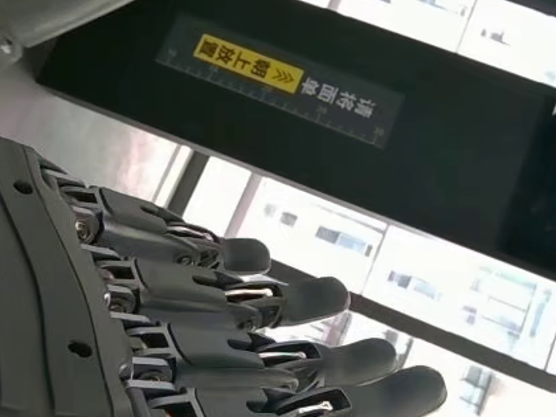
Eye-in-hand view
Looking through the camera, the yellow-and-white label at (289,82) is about 447 mm away.
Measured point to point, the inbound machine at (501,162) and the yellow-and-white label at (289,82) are 173 mm apart.
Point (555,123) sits 409 mm from the camera.
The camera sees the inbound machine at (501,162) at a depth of 411 mm.
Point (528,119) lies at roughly 413 mm from the camera.
